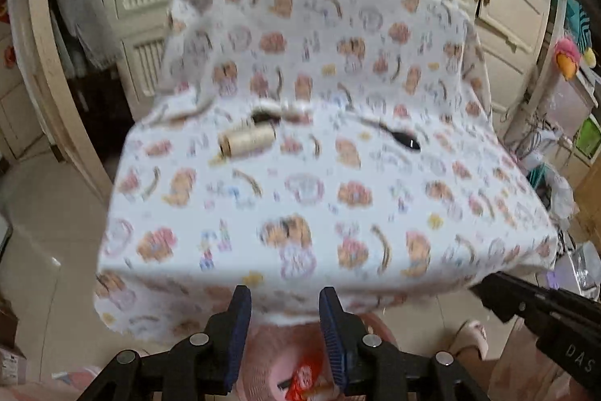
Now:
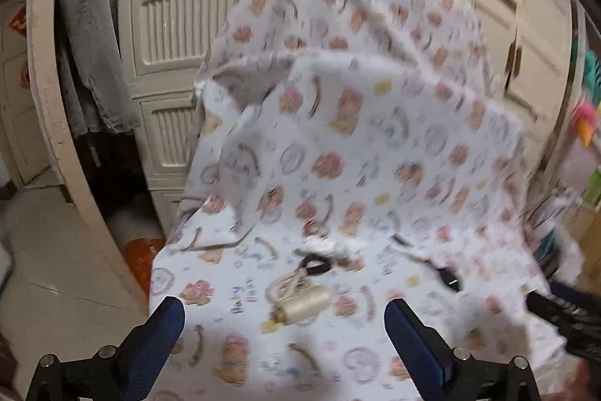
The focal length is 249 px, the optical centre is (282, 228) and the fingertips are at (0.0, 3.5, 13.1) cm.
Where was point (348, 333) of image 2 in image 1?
[292, 163]
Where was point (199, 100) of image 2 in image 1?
[168, 13]
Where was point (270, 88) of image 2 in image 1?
out of view
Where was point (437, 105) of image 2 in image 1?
out of view
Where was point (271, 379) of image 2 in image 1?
[213, 199]
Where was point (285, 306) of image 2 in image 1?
[229, 137]
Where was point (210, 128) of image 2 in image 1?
[176, 31]
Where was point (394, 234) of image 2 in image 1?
[347, 105]
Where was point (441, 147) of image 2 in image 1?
[378, 25]
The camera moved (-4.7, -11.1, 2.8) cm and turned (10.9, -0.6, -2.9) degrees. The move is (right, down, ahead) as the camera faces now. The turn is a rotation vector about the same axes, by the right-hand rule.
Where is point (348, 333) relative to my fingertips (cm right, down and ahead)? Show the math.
In image 1: (292, 163)
Lens distortion: too large to triangulate
Depth by eye ≈ 20.8 cm
Right of the camera ≈ 6.1 cm
Down from the camera ≈ 9.6 cm
From the fingertips = (right, down, depth) − fingertips = (6.1, 9.6, 20.8) − (0.0, 3.5, 13.1) = (6.1, 6.1, 7.7) cm
Would closing now pinch that exact spot? no
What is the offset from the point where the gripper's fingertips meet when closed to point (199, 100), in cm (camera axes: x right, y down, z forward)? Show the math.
In image 1: (168, 13)
Lens distortion: too large to triangulate
Depth by eye ≈ 24.6 cm
Right of the camera ≈ -9.5 cm
Down from the camera ≈ -14.6 cm
From the fingertips = (right, down, depth) − fingertips = (-9.5, -14.6, 24.6) − (0.0, 3.5, 13.1) = (-9.5, -18.1, 11.5) cm
Would closing now pinch that exact spot? no
